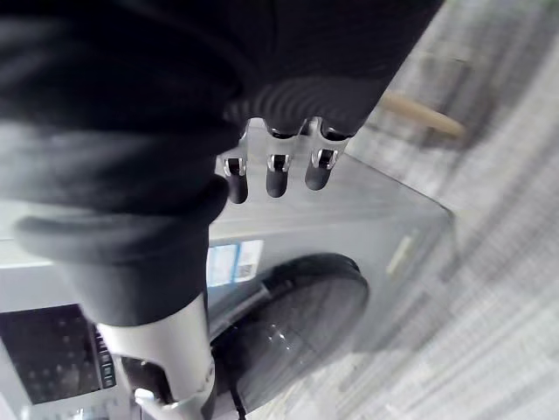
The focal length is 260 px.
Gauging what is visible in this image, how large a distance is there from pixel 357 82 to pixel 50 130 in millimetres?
71

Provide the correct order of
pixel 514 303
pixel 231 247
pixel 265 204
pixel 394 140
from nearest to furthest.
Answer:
pixel 231 247 → pixel 265 204 → pixel 514 303 → pixel 394 140

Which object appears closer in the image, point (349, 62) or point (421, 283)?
point (349, 62)

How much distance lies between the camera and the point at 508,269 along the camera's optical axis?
1.772 feet

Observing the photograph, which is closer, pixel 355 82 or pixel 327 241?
pixel 355 82

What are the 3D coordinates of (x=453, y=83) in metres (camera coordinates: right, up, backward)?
(0.387, 0.293, -0.552)

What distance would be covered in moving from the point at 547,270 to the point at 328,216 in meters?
0.448

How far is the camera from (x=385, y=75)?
7.5 cm

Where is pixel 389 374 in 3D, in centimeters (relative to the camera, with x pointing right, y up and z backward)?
(37.7, -48.6, -83.5)

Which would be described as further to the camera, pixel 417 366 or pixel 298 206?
pixel 417 366

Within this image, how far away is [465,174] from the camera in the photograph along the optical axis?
22.46 inches

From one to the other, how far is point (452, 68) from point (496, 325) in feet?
1.853

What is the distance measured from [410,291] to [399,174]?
321 mm

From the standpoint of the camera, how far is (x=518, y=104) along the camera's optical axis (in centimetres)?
47.9

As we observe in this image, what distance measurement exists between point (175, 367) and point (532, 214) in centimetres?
67.9

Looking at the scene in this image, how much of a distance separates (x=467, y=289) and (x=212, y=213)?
73.7cm

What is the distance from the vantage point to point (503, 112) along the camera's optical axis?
499 mm

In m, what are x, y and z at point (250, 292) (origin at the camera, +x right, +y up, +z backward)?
(-0.030, -0.101, -0.376)

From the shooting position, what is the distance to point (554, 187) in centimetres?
46.3

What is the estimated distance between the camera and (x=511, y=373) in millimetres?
567

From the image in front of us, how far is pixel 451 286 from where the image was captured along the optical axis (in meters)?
0.638

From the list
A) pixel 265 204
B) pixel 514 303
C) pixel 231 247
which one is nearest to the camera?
pixel 231 247

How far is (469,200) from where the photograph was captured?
57.2cm
